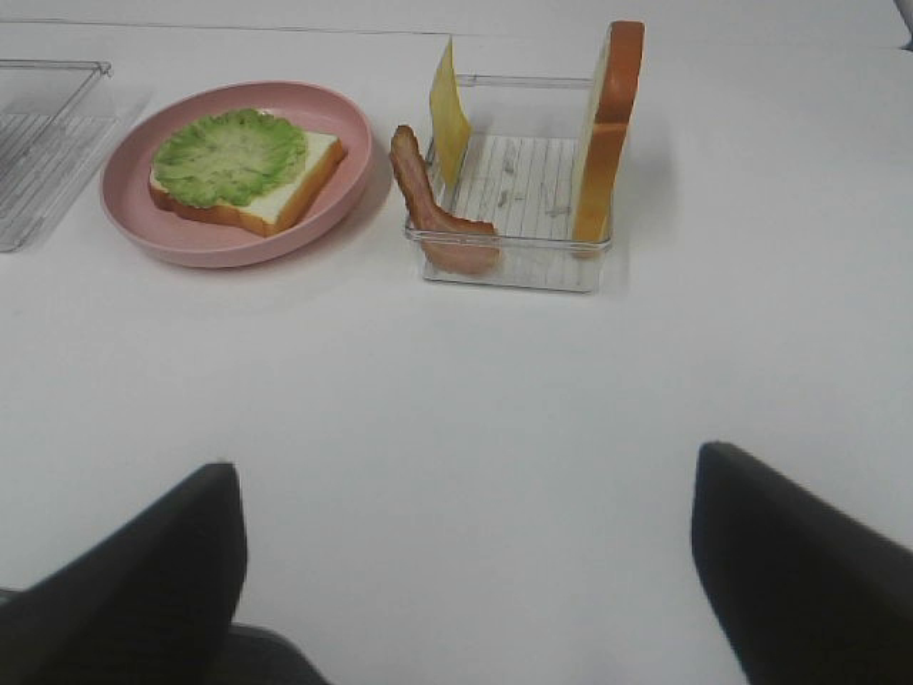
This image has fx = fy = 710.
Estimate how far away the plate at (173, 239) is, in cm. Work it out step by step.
Real span ≈ 20.0 cm
Edge pixels: (104, 209), (371, 142)
Apparent span = √((371 − 104)² + (209 − 142)²) = 275 px
Distance from the camera = focal length × real span / apparent span = 710 × 20.0 / 275 = 51.6 cm
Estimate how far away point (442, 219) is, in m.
0.464
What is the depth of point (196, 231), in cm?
52.7
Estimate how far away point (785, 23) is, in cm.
68.6
